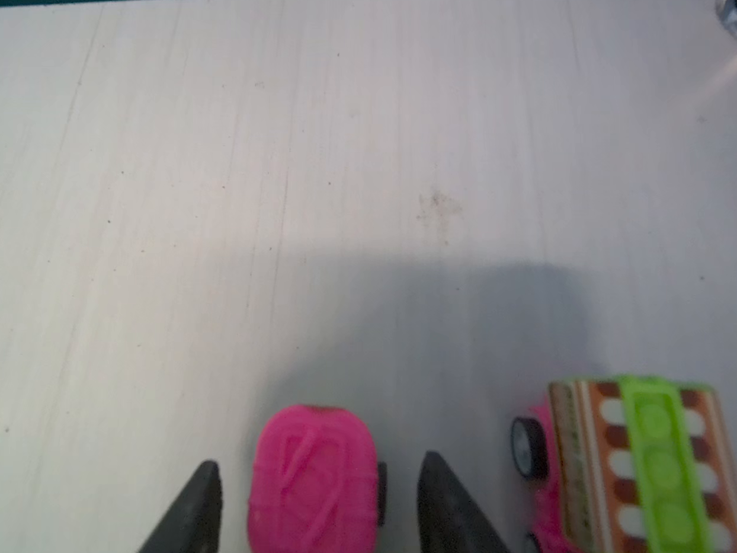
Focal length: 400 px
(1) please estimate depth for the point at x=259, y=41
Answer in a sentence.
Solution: The camera is separated from the point at x=259, y=41 by 5.7 in.
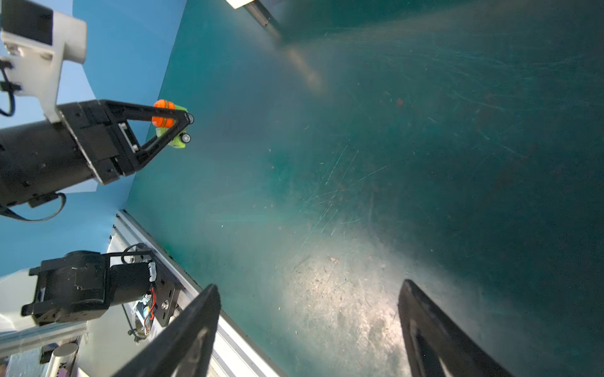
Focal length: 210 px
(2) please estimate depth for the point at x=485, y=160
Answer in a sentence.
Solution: The camera is separated from the point at x=485, y=160 by 6.5 in.
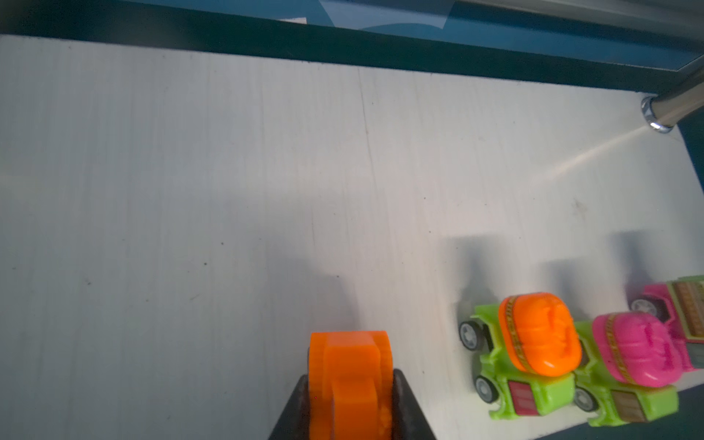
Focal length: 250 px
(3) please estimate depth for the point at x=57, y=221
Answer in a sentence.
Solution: The camera is separated from the point at x=57, y=221 by 3.9 in.
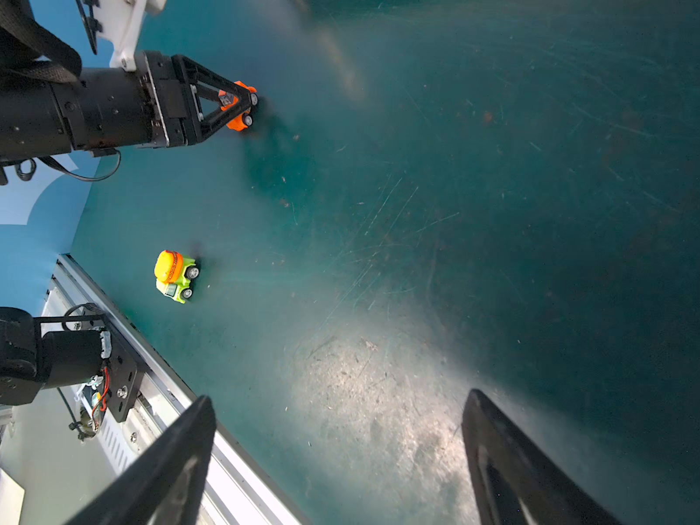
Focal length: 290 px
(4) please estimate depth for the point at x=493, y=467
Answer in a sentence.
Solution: The camera is separated from the point at x=493, y=467 by 3.5 in.
